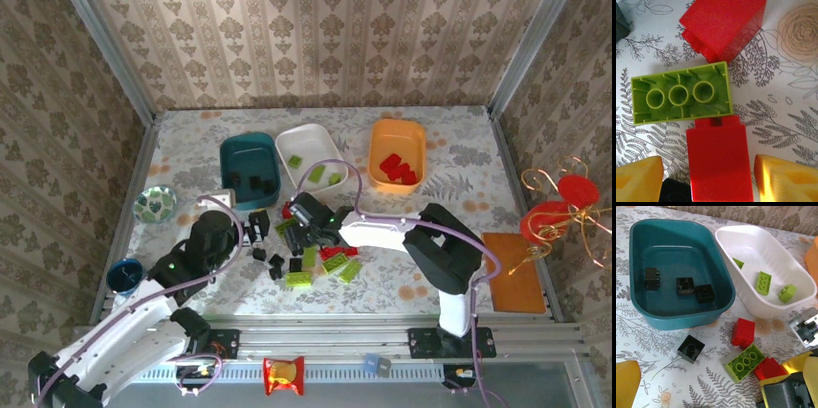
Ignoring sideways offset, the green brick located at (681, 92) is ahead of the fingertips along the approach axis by 4.0 centimetres.
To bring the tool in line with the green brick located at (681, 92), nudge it left.
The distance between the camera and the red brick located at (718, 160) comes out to 8.3 centimetres.
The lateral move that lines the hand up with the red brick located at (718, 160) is 0.5 centimetres to the right.
